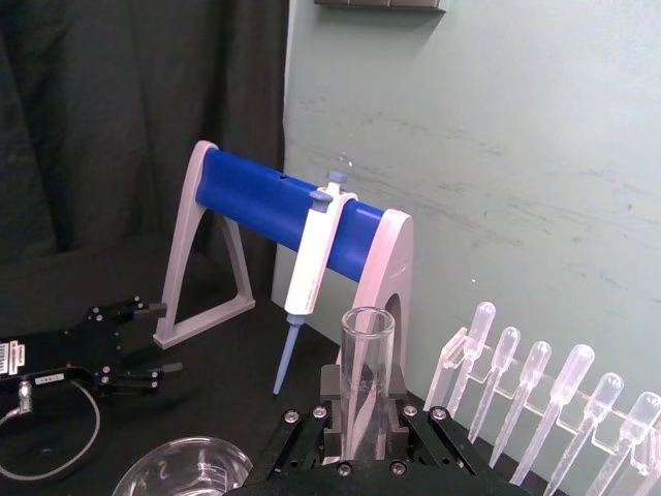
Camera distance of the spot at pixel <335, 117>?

87.4 cm.

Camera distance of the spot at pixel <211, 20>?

76.8 cm.

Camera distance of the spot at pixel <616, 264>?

60.2 cm.

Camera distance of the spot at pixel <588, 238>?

61.8 cm.

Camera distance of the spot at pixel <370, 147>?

83.7 cm.

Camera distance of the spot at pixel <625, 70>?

53.2 cm.

